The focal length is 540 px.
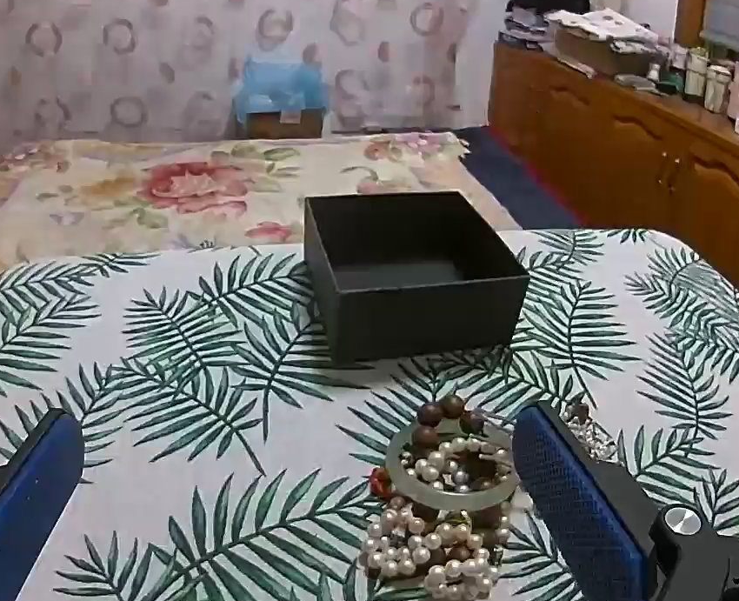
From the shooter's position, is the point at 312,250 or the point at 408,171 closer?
the point at 312,250

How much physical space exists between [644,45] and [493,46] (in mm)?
827

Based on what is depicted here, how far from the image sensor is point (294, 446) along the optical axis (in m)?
0.28

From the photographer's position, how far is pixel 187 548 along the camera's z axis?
8.74 inches

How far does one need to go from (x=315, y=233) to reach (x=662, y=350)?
0.28m

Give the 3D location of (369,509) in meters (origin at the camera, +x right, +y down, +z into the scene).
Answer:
(0.002, 0.104, 0.254)

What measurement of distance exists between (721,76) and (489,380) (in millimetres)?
1725

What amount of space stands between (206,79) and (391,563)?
2.11m

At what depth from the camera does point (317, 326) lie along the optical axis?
36.7 cm

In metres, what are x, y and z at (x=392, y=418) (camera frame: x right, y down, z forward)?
(0.014, 0.068, 0.305)

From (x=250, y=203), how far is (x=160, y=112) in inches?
44.55

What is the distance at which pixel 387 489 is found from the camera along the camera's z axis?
0.26 meters

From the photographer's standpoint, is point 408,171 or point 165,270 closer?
point 165,270

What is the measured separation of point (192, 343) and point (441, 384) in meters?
0.16

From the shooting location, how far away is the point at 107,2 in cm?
164.3

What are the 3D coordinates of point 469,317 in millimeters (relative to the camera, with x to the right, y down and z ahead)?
(65, 12, 340)

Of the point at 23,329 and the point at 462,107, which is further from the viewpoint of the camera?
the point at 462,107

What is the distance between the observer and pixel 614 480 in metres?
0.08

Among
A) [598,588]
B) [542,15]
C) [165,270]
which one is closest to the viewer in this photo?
[598,588]

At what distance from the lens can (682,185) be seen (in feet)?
4.51

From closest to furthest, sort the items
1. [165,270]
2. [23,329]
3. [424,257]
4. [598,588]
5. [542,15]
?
[598,588] < [23,329] < [165,270] < [424,257] < [542,15]

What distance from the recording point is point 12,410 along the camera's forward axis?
0.27 m

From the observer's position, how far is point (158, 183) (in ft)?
3.93
